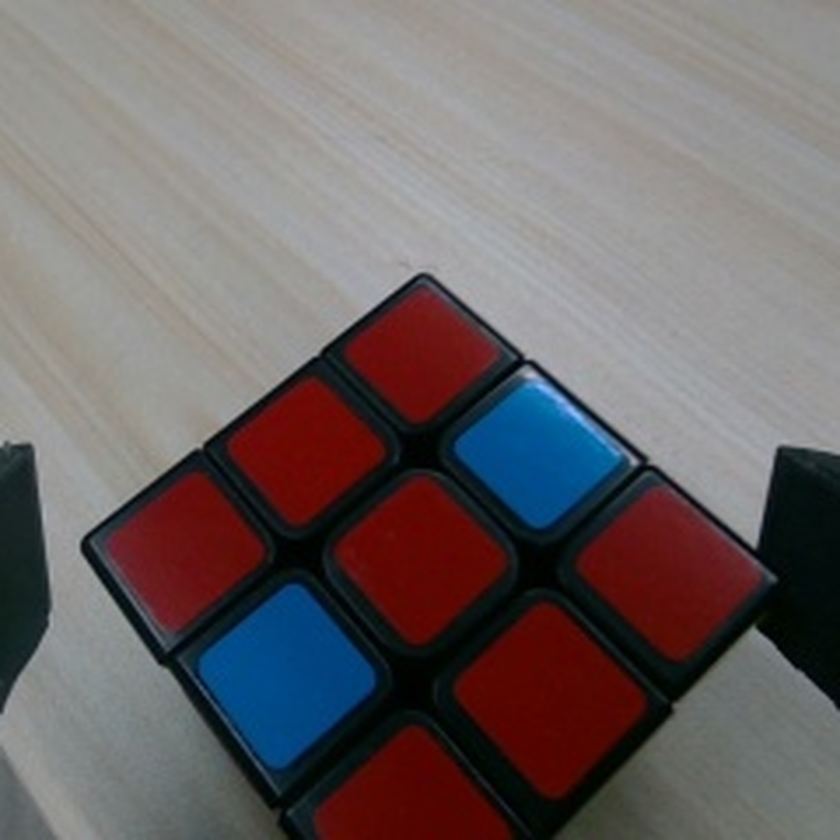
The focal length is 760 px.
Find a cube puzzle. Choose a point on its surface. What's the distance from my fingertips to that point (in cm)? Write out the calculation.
Where the fingertips would meet: pixel (388, 463), depth ≈ 11.2 cm
Cube puzzle: pixel (435, 596), depth ≈ 8.6 cm
Ahead = object depth - fingertip depth = 8.6 - 11.2 = -2.6 cm
Right of the fingertips ≈ 0.3 cm
Down from the fingertips ≈ 1.3 cm
Straight-line distance = sqrt(ahead^2 + right^2 + down^2) = sqrt((-2.6)^2 + 0.3^2 + 1.3^2) = 2.9 cm
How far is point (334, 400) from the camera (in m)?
0.096
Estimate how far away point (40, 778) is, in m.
0.133
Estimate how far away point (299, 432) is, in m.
0.095
